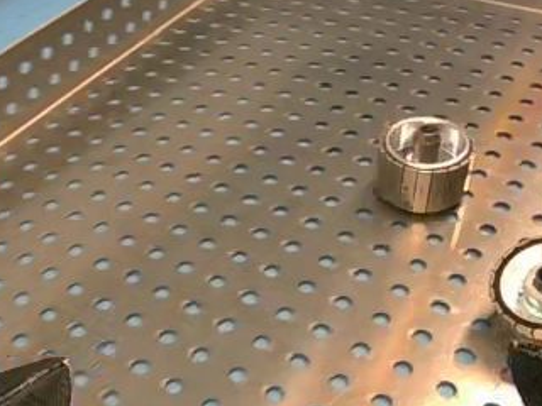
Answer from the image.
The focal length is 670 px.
Teleop here, how wide is the metal roller at (424, 151) so I can set the jaws in centimeters? Just the number.
Answer:
3.5
Range to the metal roller at (424, 151) in centimeters? Just the number.
Answer:
26.6
